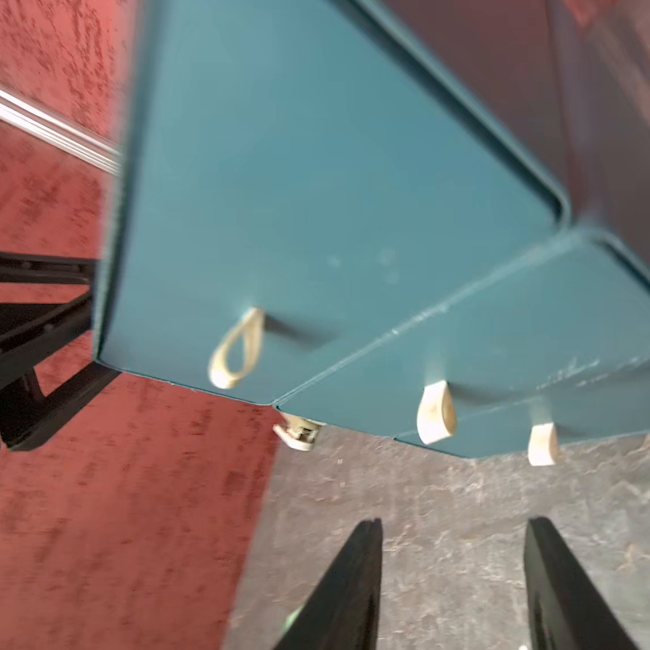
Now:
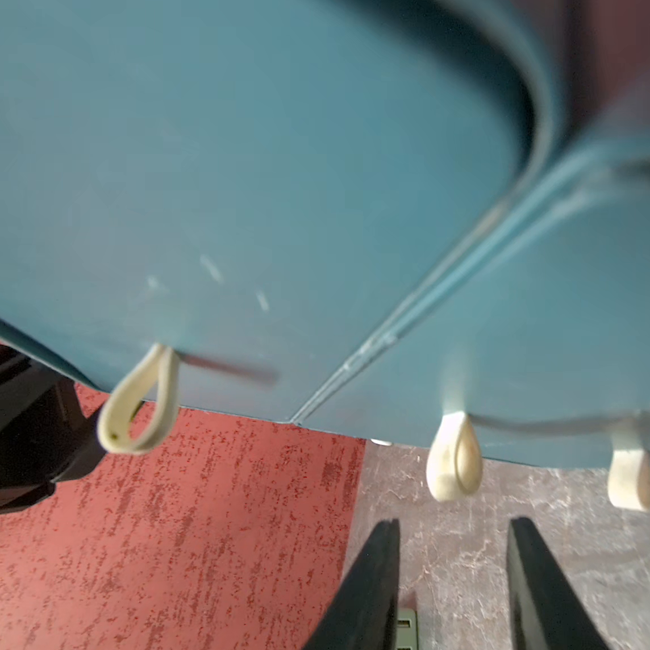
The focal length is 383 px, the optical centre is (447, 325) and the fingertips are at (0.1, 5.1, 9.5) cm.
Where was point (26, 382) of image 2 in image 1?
[39, 347]
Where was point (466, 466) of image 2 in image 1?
[448, 418]
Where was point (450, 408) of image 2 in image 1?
[432, 380]
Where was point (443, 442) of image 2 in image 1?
[430, 401]
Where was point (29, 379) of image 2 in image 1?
[49, 344]
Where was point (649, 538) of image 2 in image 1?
[538, 503]
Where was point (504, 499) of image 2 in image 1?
[425, 488]
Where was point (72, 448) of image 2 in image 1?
[35, 419]
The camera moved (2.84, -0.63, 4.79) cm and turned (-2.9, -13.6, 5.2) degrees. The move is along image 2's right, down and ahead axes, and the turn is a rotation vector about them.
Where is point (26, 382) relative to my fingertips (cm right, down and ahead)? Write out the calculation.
Match in image 1: (39, 347)
Lens distortion: small
Corrected for the turn = (39, 347) rotated by (2.9, 13.6, -5.2) degrees = (199, 352)
Parallax in x = 199 - 26 = 173 px
Pixels from centre = 199 - 447 = -248 px
Depth = (focal length * move right - pixels from centre * move ahead) / parallax = (383 * 2.84 - (-248) * 4.79) / 173 = (1087.72 - (-1187.92)) / 173 = 2275.64 / 173 = 13.2 cm
Right of the camera = (x - centre x) * depth / focal length = (26 - 447) * 13.2 / 383 = -14.5 cm
Down from the camera = (y - centre y) * depth / focal length = (382 - 325) * 13.2 / 383 = 2.0 cm
Offset = (right, down, depth) - fingertips = (-14.5, 2.0, 13.2) - (0.1, 5.1, 9.5) = (-14.6, -3.1, 3.7) cm
Would closing now pinch that exact spot? no
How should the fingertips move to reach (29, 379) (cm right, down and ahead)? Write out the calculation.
Match in image 1: (49, 344)
Lens distortion: small
Corrected for the turn = (49, 344) rotated by (2.9, 13.6, -5.2) degrees = (205, 349)
Parallax in x = 205 - 29 = 176 px
Pixels from centre = 205 - 447 = -242 px
Depth = (focal length * move right - pixels from centre * move ahead) / parallax = (383 * 2.84 - (-242) * 4.79) / 176 = (1087.72 - (-1159.18)) / 176 = 2246.9 / 176 = 12.8 cm
Right of the camera = (x - centre x) * depth / focal length = (29 - 447) * 12.8 / 383 = -14.0 cm
Down from the camera = (y - centre y) * depth / focal length = (379 - 325) * 12.8 / 383 = 1.8 cm
Offset = (right, down, depth) - fingertips = (-14.0, 1.8, 12.8) - (0.1, 5.1, 9.5) = (-14.1, -3.3, 3.3) cm
Would closing now pinch that exact spot? no
